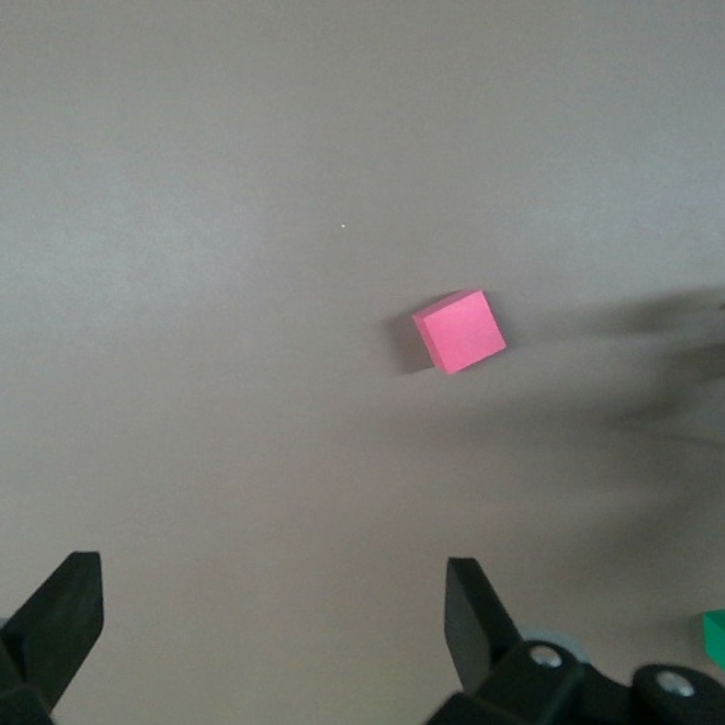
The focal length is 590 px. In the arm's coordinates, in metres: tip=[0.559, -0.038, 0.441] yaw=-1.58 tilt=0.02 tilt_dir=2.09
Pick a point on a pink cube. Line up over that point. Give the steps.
Pink cube: pixel (458, 331)
Going straight down, the gripper lands at: (310, 386)
Error right in the image ~ 0.138 m
Error up in the image ~ 0.056 m
Image right, in the arm's axes = (cos(yaw), sin(yaw)) = (cos(-1.58), sin(-1.58)) = (-0.009, -1.000)
Image up, in the arm's axes = (-sin(yaw), cos(yaw)) = (1.000, -0.009)
Move = error right * image right + error up * image up = 0.138 * (-0.009, -1.000) + 0.056 * (1.000, -0.009) = (0.055, -0.139) m
Target = tip + move = (0.559, -0.038) + (0.055, -0.139) = (0.614, -0.177) m
Distance to move = sqrt(0.055**2 + (-0.139)**2) = 0.149 m
Lined up before the move (within 0.02 m)? 0.149 >= 0.02, so no
